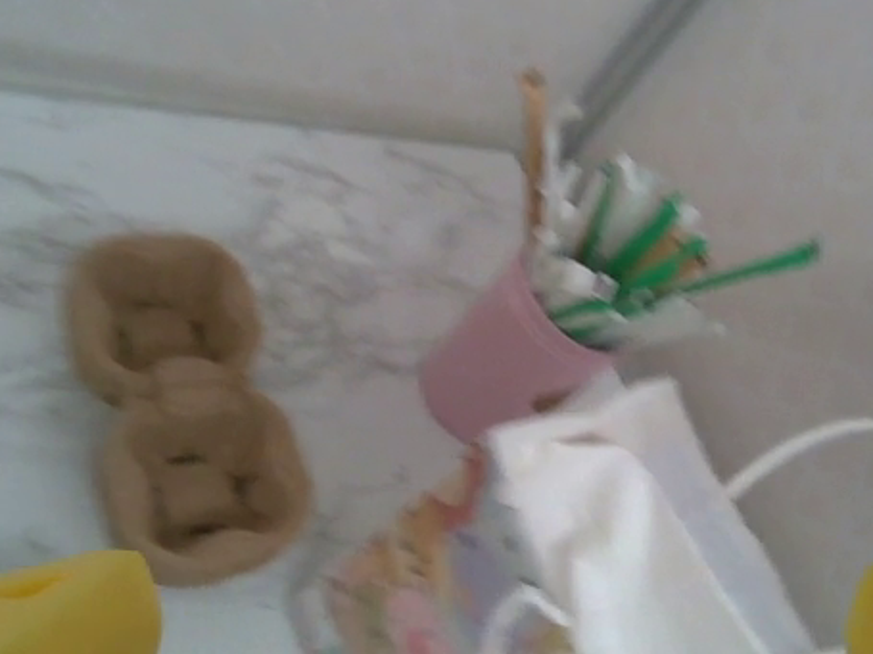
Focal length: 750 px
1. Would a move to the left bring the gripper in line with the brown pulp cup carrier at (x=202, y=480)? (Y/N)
Y
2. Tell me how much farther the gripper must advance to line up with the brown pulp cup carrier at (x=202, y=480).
about 28.5cm
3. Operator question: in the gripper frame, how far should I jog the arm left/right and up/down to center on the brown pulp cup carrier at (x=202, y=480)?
left 18.3cm / down 21.0cm
